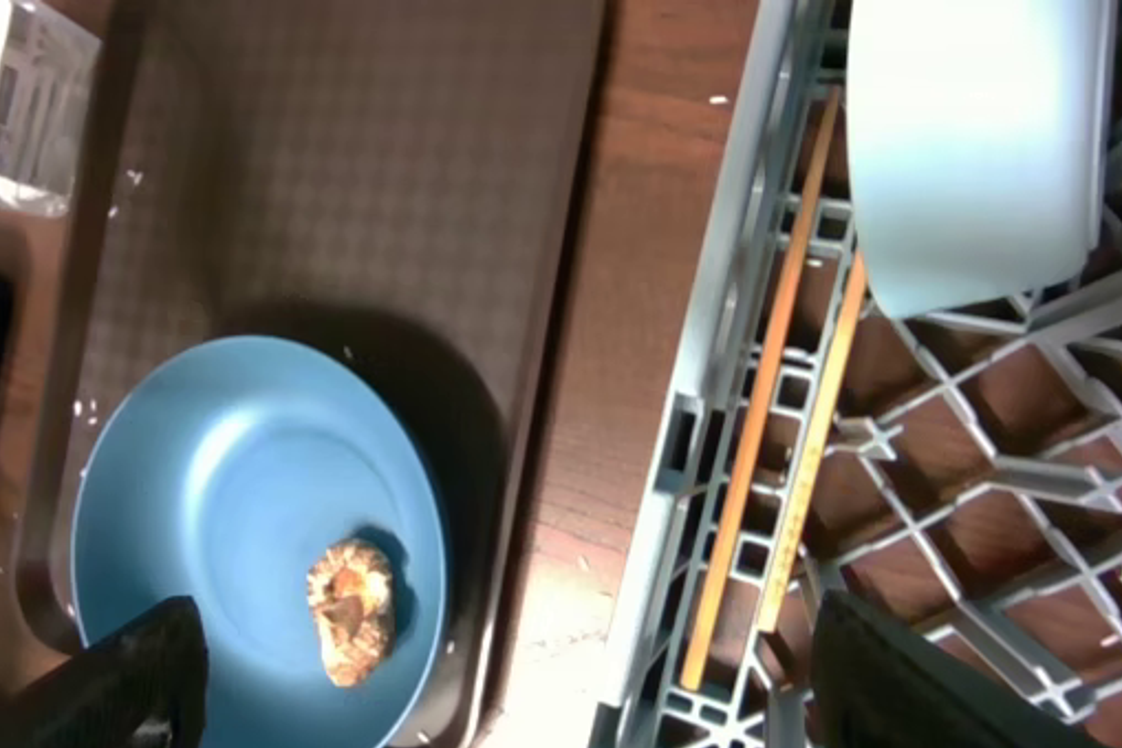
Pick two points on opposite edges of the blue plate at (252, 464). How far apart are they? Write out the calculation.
Real size ≈ 19.4 cm
Edges: (130, 397), (400, 720)
Apparent size = √((400 - 130)² + (720 - 397)²) = 421 px
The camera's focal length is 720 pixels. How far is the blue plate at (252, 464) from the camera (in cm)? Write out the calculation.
Depth = focal length × real size / apparent size = 720 × 19.4 / 421 = 33.2 cm
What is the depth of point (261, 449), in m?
0.365
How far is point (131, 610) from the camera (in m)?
0.350
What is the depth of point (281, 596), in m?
0.360
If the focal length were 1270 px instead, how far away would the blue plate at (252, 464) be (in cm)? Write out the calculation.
Depth = focal length × real size / apparent size = 1270 × 19.4 / 421 = 58.5 cm
